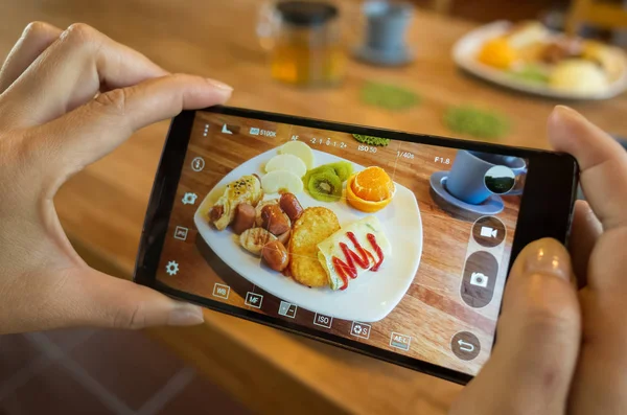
Query: need width of the smartphone
Result: Best guess: 7.4 cm.
Query: How long is the smartphone at its longest point?
Result: I'd guess 14.3 cm.
